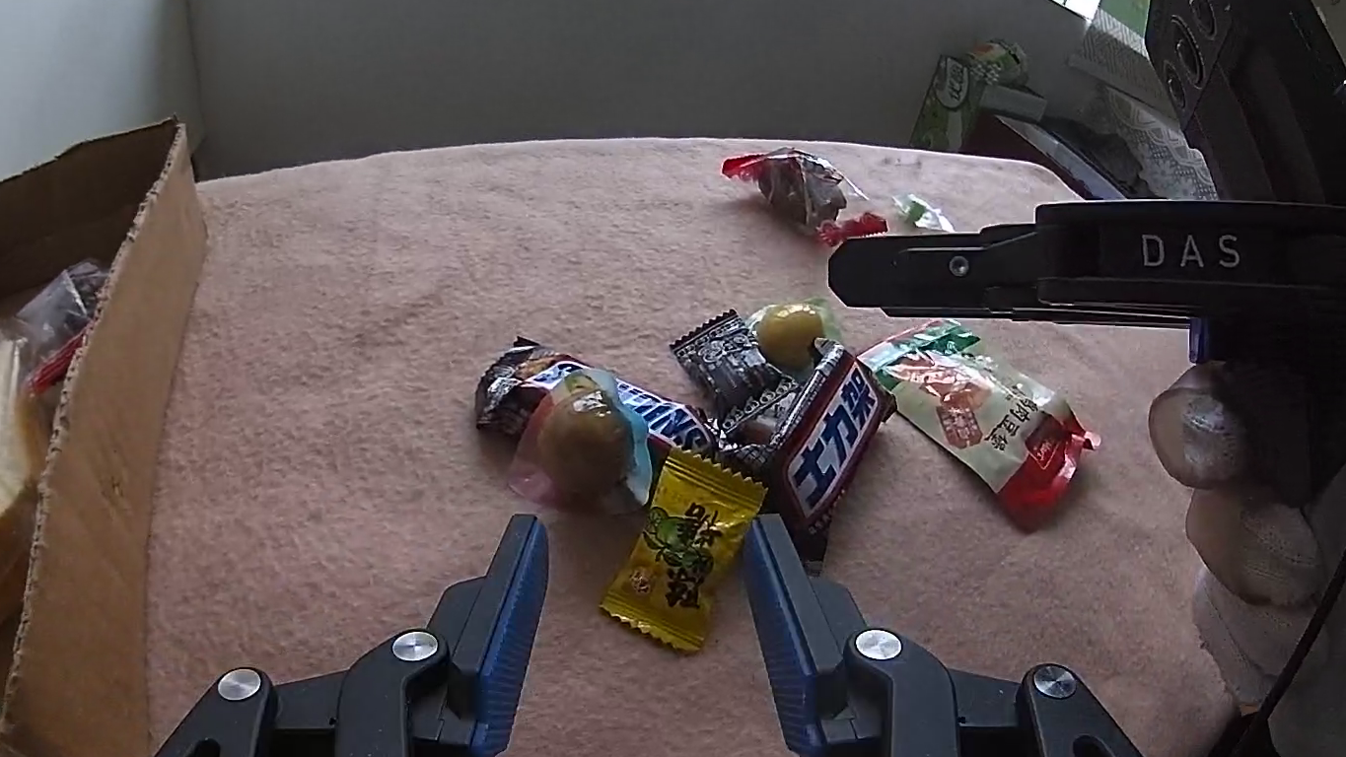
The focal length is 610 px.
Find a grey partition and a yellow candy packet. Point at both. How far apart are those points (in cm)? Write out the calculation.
Grey partition: pixel (558, 35), depth ~ 67.7 cm
Yellow candy packet: pixel (682, 555), depth ~ 14.8 cm
Gap in the image plane ~ 48.7 cm
Depth gap = 67.7 - 14.8 = 52.9 cm
Total distance = sqrt(gap in the image plane**2 + depth gap**2) = sqrt(48.7**2 + 52.9**2) = 71.9 cm
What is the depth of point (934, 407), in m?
0.213
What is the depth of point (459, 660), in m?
0.075
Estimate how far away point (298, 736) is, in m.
0.061
